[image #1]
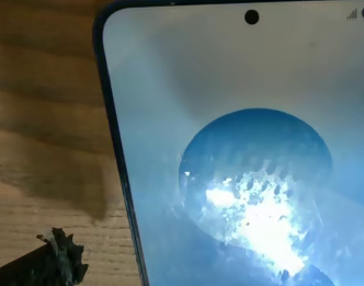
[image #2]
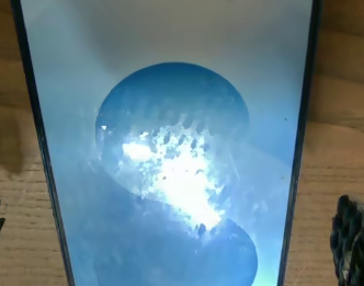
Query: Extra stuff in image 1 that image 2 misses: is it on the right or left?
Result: left
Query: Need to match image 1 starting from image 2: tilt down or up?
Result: up
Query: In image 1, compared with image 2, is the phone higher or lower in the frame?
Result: lower
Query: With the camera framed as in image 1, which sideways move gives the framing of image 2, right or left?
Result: right
